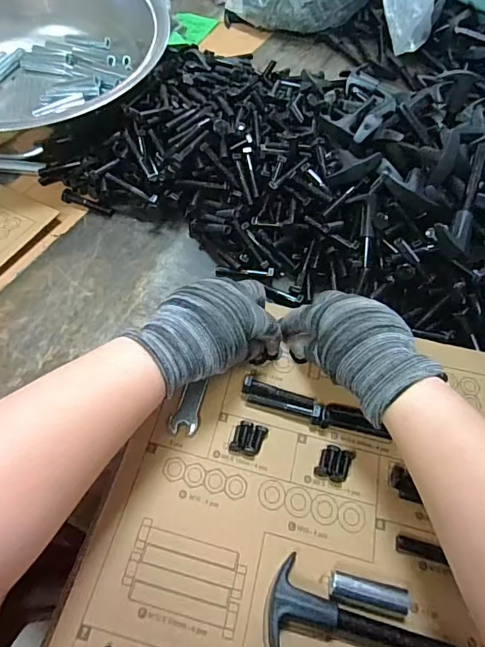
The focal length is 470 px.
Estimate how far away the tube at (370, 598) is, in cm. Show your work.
Edges: (328, 585), (411, 607)
True size: about 5.6 cm
Apparent size = sqrt((411 - 328)^2 + (607 - 585)^2) = 86 px
Distance = focal length * true size / apparent size = 470 * 5.6 / 86 = 30.6 cm
